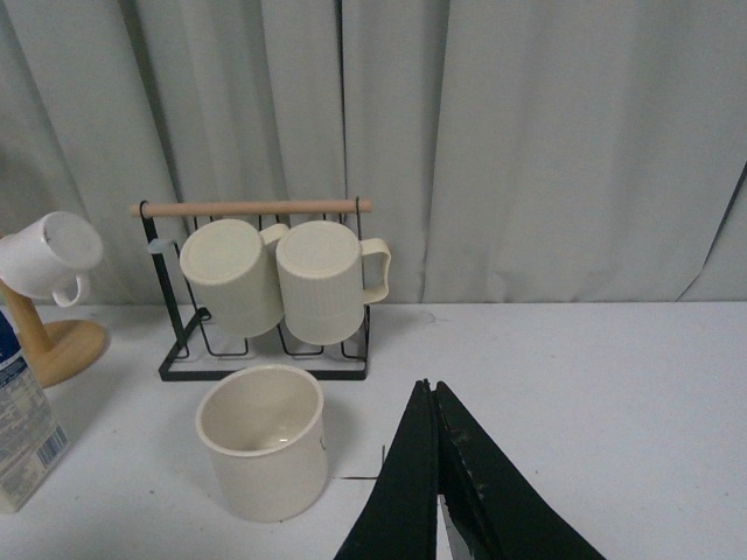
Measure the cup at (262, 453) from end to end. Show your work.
Physical size: about 11.8 cm
Edges: (256, 367), (267, 521)
Size in the image = sqrt((267 - 256)^2 + (521 - 367)^2) = 154 px
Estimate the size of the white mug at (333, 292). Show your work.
Physical size: about 11.6 cm
Edges: (333, 223), (333, 342)
Size in the image = 342 - 223 = 119 px
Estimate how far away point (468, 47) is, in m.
0.429
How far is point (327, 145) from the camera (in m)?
0.486
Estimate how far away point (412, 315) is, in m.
0.602
